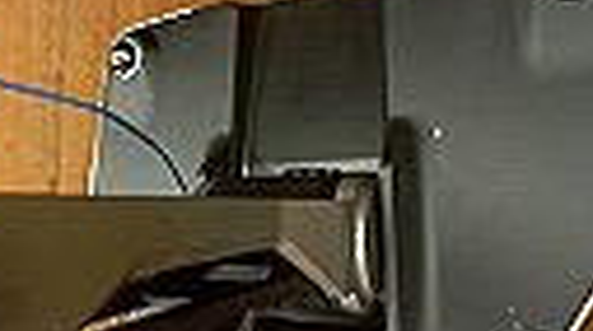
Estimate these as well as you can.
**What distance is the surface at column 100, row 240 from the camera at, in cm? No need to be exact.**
around 15 cm

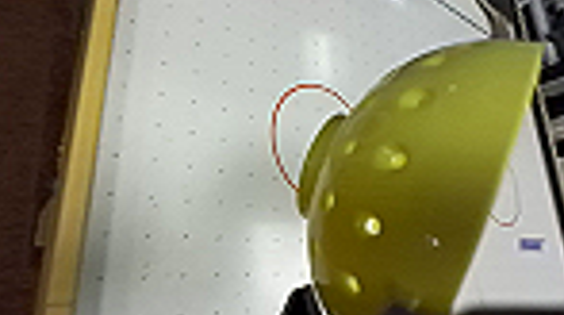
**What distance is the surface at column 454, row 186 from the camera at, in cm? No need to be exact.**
around 9 cm

